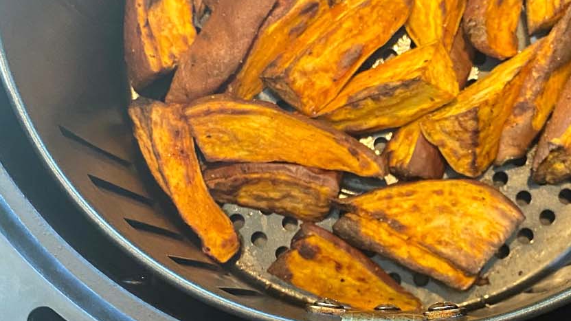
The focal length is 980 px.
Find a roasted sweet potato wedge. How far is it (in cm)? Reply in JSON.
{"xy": [274, 138], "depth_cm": 34.5}
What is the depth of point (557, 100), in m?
0.354
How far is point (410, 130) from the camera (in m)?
0.353
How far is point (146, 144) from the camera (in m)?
0.347
